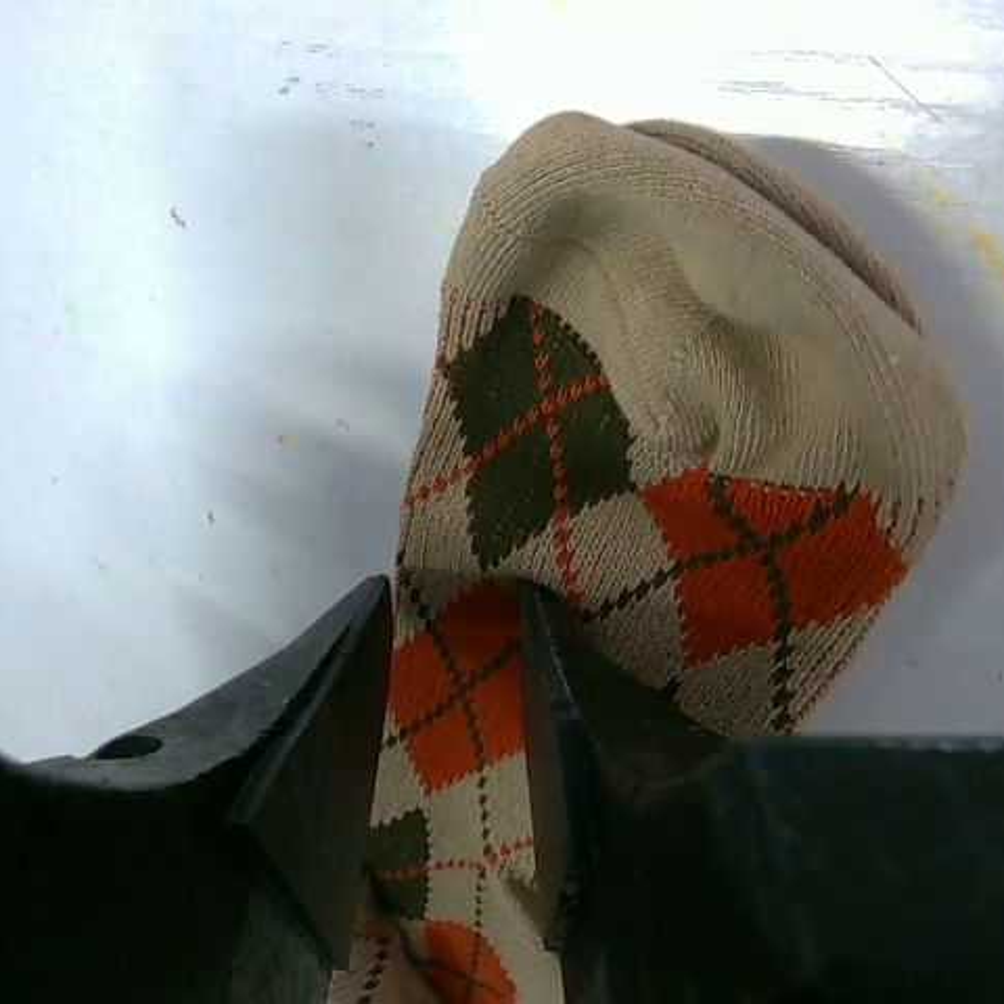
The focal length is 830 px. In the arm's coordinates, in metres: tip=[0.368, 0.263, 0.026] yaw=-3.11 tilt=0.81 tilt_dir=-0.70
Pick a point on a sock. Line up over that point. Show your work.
Sock: at (691, 427)
Spot straight below the gripper: (454, 599)
Offset right in the image ≈ 0.043 m
Offset up in the image ≈ 0.040 m
Image right, in the arm's axes = (cos(yaw), sin(yaw)) = (cos(-3.11), sin(-3.11)) = (-1.000, -0.032)
Image up, in the arm's axes = (-sin(yaw), cos(yaw)) = (0.032, -1.000)
Move = offset right × image right + offset up × image up = 0.043 × (-1.000, -0.032) + 0.040 × (0.032, -1.000) = (-0.042, -0.041) m
New position = tip + move = (0.368, 0.263) + (-0.042, -0.041) = (0.326, 0.222) m
Distance to move = √((-0.042)² + (-0.041)²) = 0.059 m
Lined up before moving (within 0.02 m)? 0.059 ≥ 0.02, so no
